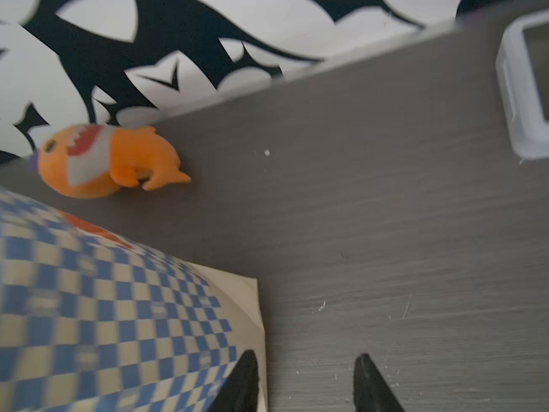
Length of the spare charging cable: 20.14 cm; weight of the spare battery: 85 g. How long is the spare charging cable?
The spare charging cable is 20.14 cm long.

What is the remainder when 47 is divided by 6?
The remainder is 5

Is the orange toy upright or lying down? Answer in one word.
Lying

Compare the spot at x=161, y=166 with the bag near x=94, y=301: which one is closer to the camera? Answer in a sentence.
The bag near x=94, y=301 is closer.

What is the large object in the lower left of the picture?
A blue checkered bag

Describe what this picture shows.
A gripper is over a grey surface with a blue checkered bag, an orange toy and part of a white object, in front of a black and white patterned backdrop.

